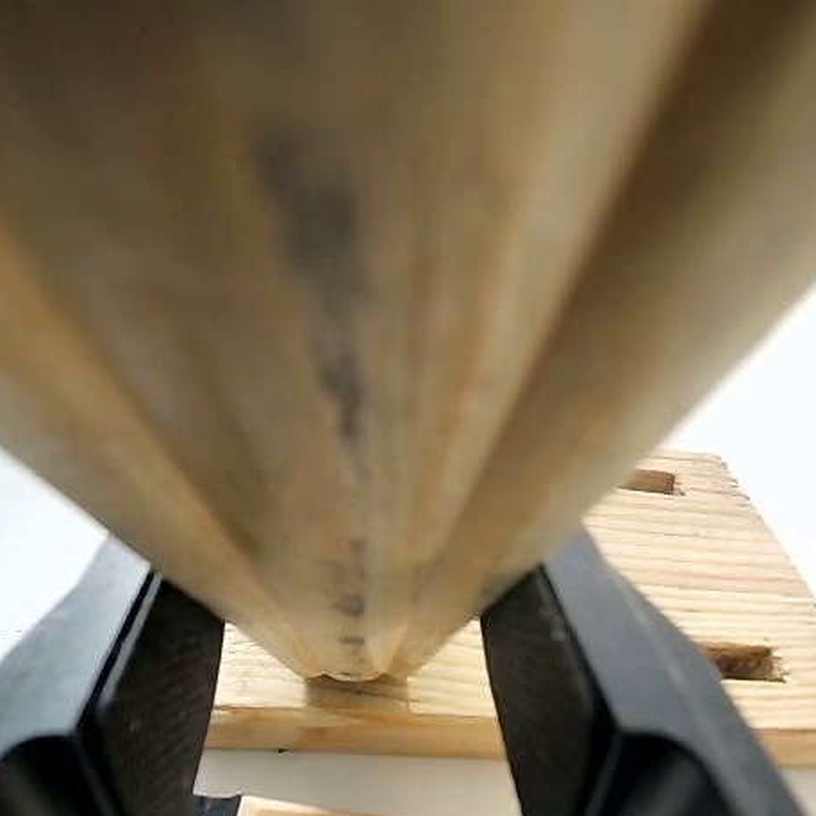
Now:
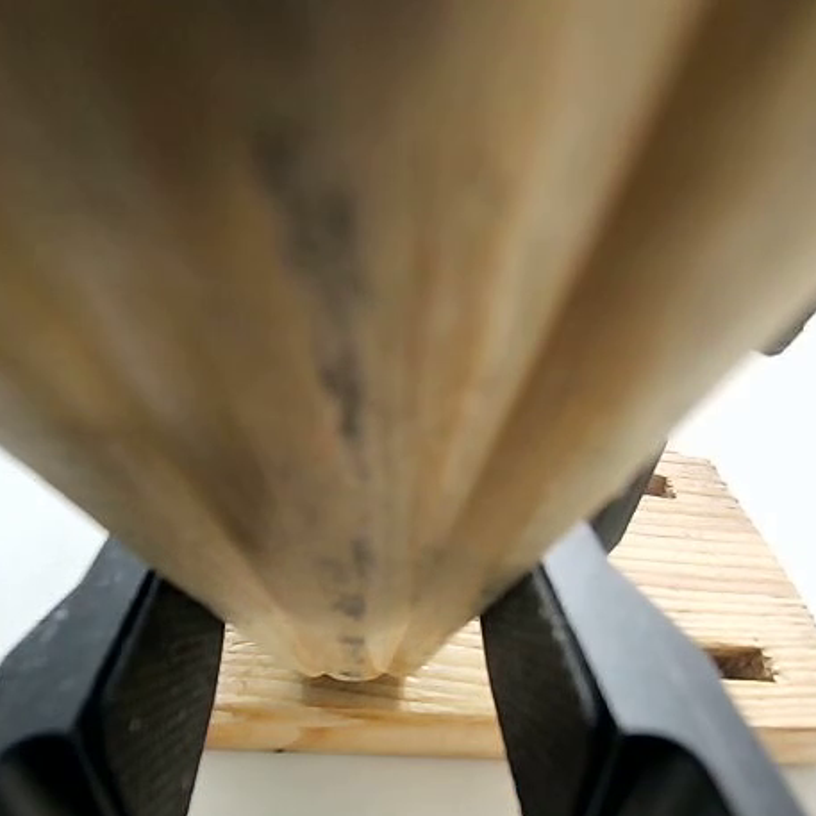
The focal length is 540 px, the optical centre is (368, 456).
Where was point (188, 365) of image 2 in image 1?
on the gripper
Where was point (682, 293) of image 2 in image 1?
on the gripper
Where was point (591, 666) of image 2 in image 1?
on the gripper
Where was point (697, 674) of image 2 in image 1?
on the gripper
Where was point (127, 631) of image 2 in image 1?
on the gripper
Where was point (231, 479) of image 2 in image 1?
on the gripper
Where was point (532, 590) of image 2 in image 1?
on the gripper
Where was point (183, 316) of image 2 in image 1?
on the gripper
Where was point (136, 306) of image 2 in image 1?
on the gripper
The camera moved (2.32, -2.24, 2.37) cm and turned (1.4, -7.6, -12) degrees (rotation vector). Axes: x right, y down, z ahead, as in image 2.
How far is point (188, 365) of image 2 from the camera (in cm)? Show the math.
In image 1: it moves with the camera, so can't triangulate
Depth: about 4.4 cm
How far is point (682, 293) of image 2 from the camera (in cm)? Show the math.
In image 1: it moves with the camera, so can't triangulate
Depth: about 4.1 cm
